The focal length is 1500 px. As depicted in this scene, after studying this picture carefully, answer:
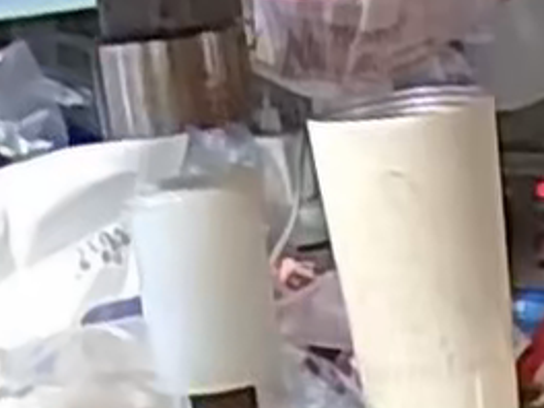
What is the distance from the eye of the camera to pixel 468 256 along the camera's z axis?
627 millimetres

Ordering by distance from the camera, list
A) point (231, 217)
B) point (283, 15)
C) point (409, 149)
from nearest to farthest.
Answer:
1. point (231, 217)
2. point (409, 149)
3. point (283, 15)

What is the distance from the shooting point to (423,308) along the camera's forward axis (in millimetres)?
625

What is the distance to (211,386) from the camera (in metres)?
0.30

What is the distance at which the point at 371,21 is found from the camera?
0.72 meters

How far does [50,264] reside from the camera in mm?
678

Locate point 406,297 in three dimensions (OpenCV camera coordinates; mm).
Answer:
(56, 39, 625)

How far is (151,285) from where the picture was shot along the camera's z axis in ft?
0.97

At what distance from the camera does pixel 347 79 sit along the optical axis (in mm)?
759

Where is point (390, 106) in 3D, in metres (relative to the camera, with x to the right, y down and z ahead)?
(0.054, -0.044, 0.677)

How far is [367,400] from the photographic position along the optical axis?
0.65 meters

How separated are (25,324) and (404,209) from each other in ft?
0.56

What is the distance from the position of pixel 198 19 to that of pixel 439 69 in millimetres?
600

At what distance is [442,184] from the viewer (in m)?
0.61

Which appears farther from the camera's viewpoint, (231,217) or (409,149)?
(409,149)

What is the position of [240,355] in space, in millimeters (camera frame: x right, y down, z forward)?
(-6, 30, 301)

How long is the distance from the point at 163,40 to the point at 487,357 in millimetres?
386

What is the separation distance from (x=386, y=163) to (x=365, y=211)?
0.02 m

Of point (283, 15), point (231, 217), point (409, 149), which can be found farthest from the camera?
point (283, 15)

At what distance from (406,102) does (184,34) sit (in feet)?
1.30

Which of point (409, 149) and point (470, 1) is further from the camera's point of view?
point (470, 1)
